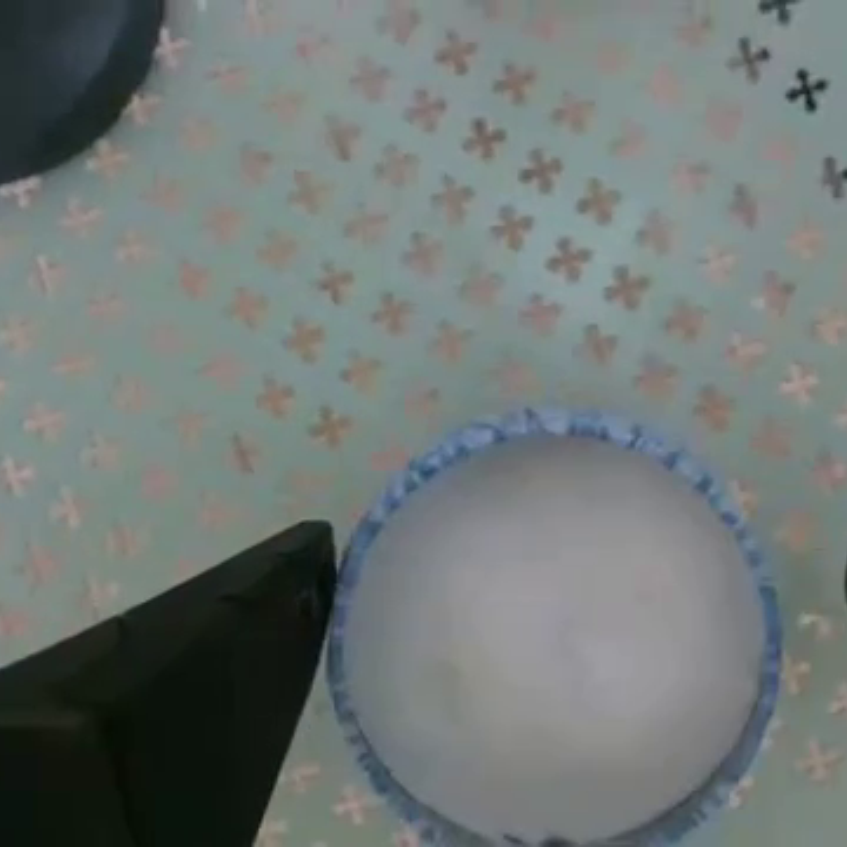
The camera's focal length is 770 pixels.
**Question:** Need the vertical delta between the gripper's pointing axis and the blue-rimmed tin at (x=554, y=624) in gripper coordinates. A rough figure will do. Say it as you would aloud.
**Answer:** One centimetre down

